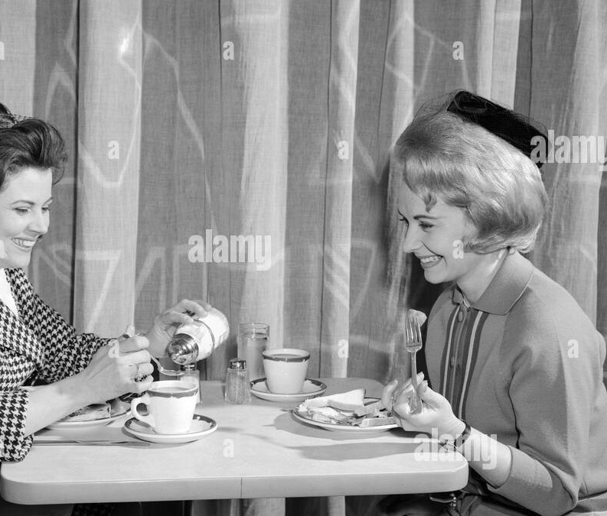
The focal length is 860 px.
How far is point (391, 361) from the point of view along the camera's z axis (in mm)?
2044

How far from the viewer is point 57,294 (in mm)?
1934

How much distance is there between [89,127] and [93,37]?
187 mm

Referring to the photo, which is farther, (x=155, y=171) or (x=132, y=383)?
(x=155, y=171)

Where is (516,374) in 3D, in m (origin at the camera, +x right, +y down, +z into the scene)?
(0.32, 0.18, 1.34)

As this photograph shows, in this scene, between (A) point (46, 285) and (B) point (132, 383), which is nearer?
(B) point (132, 383)

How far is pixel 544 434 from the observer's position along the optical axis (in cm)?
129

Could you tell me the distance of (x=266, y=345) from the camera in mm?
1763

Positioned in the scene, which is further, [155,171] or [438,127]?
[155,171]

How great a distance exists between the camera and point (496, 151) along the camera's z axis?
1.50 metres

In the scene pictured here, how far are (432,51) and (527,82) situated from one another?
0.26 meters

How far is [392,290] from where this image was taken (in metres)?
2.05

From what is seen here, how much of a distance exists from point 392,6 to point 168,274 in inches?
30.9

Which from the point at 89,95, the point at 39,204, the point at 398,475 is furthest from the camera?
the point at 89,95

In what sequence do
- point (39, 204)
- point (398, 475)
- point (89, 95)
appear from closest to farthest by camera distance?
point (398, 475), point (39, 204), point (89, 95)

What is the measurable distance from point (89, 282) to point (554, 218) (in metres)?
1.07

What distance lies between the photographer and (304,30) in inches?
78.5

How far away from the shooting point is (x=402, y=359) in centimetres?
204

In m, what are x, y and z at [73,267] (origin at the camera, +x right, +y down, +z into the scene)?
(-0.53, 0.02, 1.94)

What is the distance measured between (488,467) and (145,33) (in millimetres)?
1228

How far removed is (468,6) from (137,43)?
2.45ft

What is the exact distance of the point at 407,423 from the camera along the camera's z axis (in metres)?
1.28

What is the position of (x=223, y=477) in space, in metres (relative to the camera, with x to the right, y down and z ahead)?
(-0.10, 0.29, 1.12)
